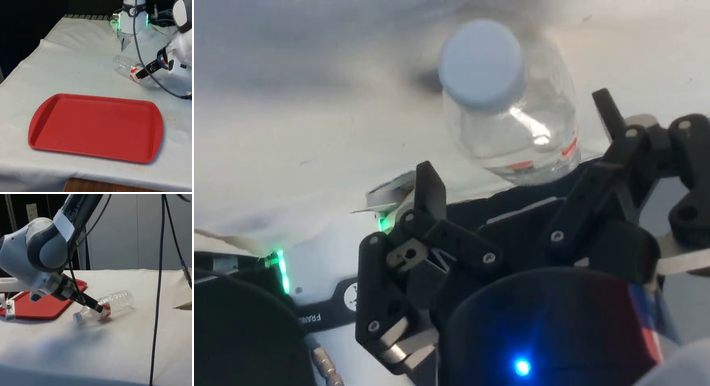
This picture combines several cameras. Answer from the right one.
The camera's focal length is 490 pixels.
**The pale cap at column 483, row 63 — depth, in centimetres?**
17.7

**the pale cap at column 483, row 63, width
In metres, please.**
0.030

